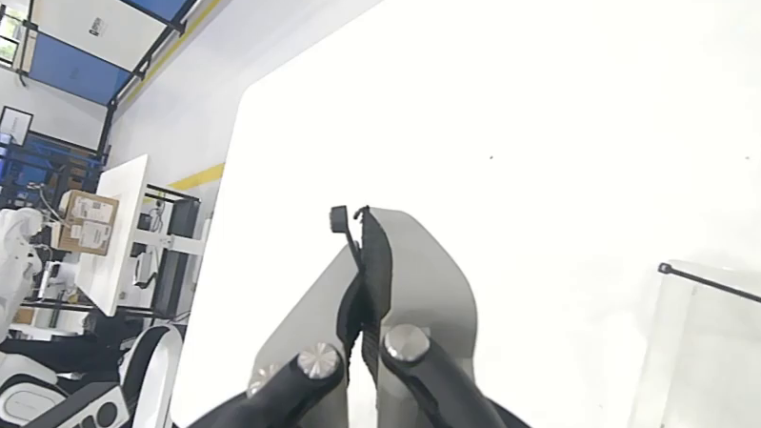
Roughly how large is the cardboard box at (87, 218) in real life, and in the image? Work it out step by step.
Actual span ≈ 22.7 cm
Edges: (82, 252), (91, 194)
Span in the image = √((91 - 82)² + (252 - 194)²) = 59 px
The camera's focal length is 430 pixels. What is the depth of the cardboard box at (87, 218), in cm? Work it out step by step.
Distance = focal length × actual span / span in the image = 430 × 22.7 / 59 = 165.4 cm
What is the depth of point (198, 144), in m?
2.86
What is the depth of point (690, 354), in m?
0.22
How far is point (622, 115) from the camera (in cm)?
27.2
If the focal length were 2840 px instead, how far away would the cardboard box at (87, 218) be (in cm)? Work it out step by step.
Distance = focal length × actual span / span in the image = 2840 × 22.7 / 59 = 1092.7 cm
